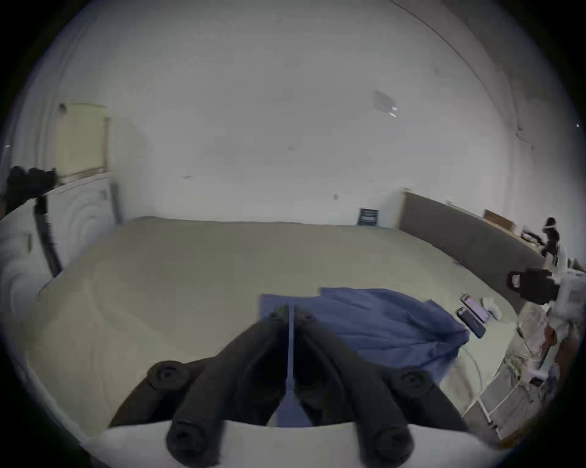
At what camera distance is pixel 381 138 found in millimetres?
1028

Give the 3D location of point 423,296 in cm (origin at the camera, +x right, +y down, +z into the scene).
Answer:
(46.9, 22.3, 48.3)

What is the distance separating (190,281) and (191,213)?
69.6 centimetres

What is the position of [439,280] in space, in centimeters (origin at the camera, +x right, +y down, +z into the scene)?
(64.2, 20.1, 56.8)

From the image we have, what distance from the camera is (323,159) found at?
1.026 metres

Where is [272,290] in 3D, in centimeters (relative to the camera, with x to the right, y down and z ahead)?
(-6.0, 16.1, 48.1)

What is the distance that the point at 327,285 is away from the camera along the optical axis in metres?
0.527

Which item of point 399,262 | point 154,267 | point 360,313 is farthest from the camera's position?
point 399,262

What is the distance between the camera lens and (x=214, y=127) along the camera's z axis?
81.8 centimetres

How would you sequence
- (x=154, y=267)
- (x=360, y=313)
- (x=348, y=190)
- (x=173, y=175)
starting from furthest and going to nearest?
(x=348, y=190), (x=173, y=175), (x=154, y=267), (x=360, y=313)

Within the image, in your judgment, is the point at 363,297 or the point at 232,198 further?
the point at 232,198

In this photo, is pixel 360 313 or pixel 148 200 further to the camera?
pixel 148 200

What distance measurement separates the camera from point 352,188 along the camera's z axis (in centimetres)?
114.2

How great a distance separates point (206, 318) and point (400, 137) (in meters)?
1.581

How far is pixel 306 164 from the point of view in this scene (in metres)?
1.021

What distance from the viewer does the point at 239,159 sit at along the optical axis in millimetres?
928

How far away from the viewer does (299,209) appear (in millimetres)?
1128

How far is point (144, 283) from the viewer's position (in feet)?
1.273

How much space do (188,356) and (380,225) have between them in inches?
56.34

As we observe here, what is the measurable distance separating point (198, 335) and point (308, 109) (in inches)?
46.55

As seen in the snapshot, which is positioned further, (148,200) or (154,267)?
(148,200)

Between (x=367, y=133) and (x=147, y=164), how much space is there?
148.2cm

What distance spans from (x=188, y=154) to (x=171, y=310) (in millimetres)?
903
